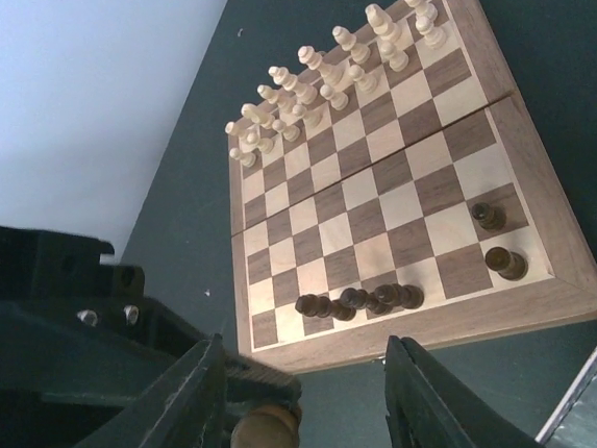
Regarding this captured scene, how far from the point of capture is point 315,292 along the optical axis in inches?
13.36

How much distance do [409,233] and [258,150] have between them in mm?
208

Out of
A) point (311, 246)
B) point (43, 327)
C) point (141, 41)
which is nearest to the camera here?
point (43, 327)

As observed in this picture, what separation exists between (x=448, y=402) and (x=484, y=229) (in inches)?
8.67

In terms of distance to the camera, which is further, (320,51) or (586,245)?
(320,51)

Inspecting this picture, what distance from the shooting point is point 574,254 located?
0.734ft

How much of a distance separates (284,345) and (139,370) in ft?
0.834

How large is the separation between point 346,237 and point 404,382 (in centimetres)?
25.4

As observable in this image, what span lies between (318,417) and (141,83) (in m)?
0.579

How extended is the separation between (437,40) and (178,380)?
1.044ft

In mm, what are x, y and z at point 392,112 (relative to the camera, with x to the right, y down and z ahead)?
(76, -91, 330)

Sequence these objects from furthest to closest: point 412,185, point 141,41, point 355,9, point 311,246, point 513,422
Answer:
1. point 141,41
2. point 355,9
3. point 311,246
4. point 412,185
5. point 513,422

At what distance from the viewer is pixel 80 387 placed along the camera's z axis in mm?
103

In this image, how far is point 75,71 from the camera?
59.9cm

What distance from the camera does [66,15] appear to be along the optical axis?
1.865ft

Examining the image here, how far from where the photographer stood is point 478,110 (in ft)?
0.920

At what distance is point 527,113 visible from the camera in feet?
0.869

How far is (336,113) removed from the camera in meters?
0.373

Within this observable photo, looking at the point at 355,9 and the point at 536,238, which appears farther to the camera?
the point at 355,9

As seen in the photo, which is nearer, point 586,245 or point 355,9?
point 586,245

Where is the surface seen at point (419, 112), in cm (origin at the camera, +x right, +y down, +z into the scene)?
(9.3, -8.6, 31.2)

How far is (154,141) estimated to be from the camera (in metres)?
0.708

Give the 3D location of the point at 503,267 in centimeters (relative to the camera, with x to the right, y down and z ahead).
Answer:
(11.0, 2.3, 21.9)
